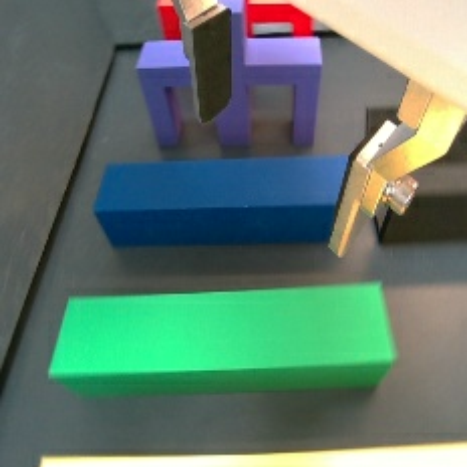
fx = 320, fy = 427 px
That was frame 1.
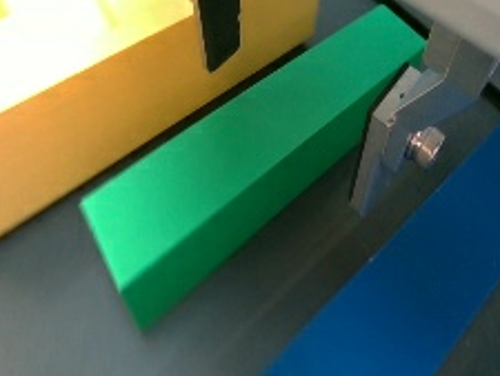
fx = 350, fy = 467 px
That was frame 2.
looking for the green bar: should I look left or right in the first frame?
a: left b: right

b: right

